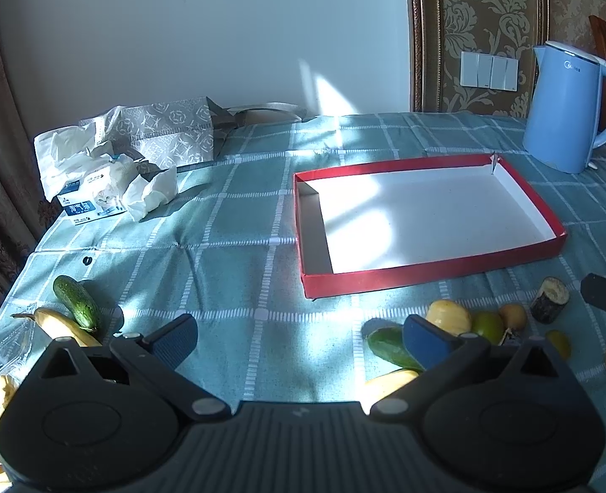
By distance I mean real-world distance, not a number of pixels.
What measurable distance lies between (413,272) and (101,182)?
46.4 centimetres

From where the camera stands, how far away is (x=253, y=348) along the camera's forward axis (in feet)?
0.864

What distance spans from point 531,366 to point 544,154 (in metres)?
0.564

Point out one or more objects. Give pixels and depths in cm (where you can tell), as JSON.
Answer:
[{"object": "green fruit", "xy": [487, 325], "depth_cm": 22.0}, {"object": "checked teal tablecloth", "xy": [226, 242], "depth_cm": 37.7}, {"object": "red tray", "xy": [431, 267], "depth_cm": 27.4}, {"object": "yellow fruit", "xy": [449, 316], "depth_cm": 22.4}, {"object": "blue kettle", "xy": [568, 108]}, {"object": "dark cut stump", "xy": [550, 299], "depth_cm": 22.2}]

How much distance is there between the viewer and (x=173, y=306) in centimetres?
31.2

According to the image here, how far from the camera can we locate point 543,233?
0.311 metres

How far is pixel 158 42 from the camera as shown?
24.71 inches

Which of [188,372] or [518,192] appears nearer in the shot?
[188,372]

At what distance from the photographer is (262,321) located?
0.284 m

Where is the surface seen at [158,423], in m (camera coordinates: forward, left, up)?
(0.051, 0.029, -0.036)

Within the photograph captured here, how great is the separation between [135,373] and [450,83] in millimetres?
803

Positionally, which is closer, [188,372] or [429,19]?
[188,372]

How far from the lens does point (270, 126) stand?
628 millimetres

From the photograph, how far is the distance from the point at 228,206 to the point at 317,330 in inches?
9.17

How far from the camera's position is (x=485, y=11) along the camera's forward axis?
1.581ft

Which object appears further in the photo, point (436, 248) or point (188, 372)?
point (436, 248)

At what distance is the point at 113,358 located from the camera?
7.8 centimetres

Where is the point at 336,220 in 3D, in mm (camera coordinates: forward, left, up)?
(379, -40, 32)
